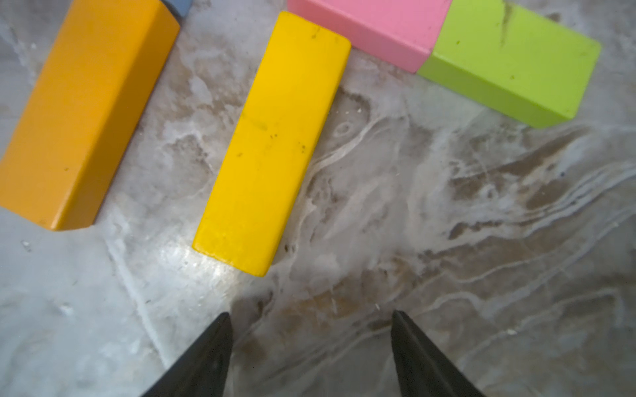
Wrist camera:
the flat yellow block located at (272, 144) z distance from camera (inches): 3
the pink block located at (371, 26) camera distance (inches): 3
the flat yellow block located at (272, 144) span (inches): 4
